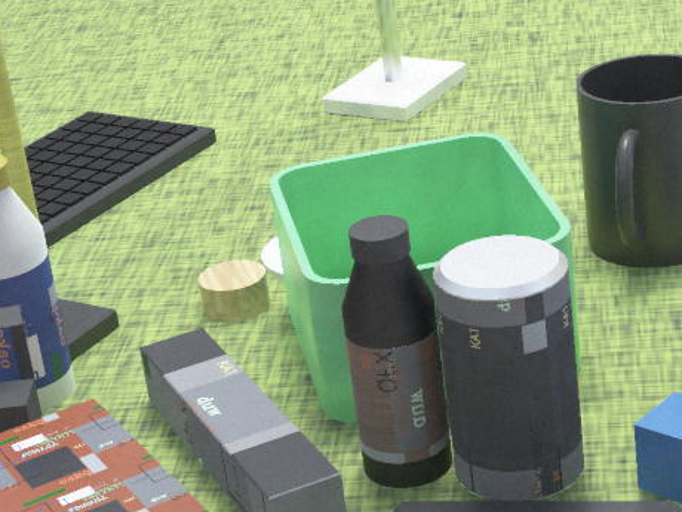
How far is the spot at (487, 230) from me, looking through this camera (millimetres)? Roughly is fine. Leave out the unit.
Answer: 1181
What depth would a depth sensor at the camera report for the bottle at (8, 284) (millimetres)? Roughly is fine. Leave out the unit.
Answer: 1047
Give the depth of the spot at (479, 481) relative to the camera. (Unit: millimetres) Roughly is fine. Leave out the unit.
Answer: 935
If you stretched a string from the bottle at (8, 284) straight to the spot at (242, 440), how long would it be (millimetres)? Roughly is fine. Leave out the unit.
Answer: 182
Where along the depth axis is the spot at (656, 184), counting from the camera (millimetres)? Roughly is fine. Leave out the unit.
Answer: 1129
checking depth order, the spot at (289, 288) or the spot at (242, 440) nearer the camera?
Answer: spot at (242, 440)
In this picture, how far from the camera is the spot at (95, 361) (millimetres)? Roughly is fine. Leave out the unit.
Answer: 1133
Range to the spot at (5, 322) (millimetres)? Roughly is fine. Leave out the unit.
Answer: 1056
